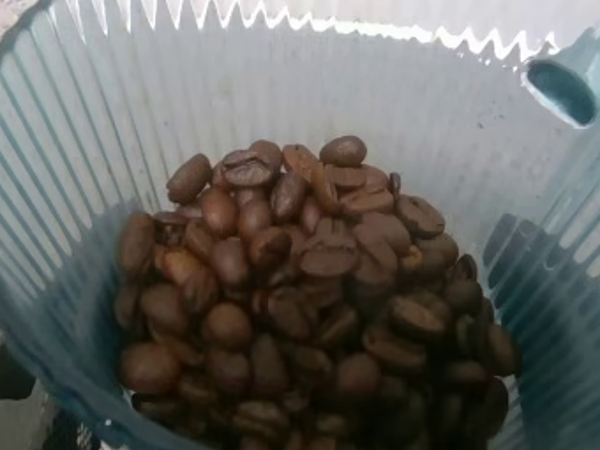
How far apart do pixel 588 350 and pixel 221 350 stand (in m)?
0.07

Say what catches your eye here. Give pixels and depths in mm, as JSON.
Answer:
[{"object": "ribbed cup", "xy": [375, 233], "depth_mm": 115}]

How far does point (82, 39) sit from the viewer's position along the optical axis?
10.4 centimetres

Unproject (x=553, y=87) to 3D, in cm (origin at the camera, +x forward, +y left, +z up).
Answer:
(12.0, -5.1, 2.8)

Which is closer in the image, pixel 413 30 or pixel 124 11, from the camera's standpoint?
pixel 124 11

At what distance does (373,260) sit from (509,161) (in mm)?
44

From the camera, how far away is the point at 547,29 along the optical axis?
0.385 ft

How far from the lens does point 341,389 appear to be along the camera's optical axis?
10.2 centimetres

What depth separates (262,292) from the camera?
0.11 metres

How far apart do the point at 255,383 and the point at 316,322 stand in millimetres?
16

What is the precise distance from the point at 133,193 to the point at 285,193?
0.03 m

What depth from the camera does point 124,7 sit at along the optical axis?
11.1 centimetres

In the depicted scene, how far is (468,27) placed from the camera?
0.414 feet

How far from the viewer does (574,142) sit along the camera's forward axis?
0.389ft

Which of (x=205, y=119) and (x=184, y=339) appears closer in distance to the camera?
(x=184, y=339)

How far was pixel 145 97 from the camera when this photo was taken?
0.393 feet

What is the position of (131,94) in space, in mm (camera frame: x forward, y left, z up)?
(117, 35, 27)
